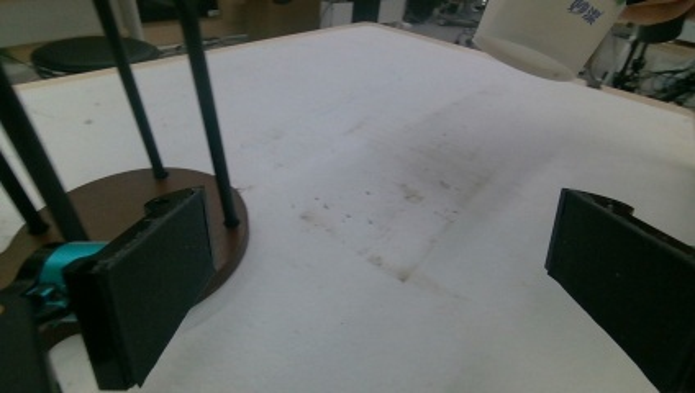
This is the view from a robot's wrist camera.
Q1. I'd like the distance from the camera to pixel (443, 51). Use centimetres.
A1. 57 cm.

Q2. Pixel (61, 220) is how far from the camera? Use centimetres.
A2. 11 cm.

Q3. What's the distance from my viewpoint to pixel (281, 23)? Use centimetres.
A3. 238 cm.

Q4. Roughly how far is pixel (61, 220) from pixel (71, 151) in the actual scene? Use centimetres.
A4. 17 cm.

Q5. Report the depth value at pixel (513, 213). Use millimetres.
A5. 242 mm.

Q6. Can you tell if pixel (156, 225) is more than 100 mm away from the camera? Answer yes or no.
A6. No.

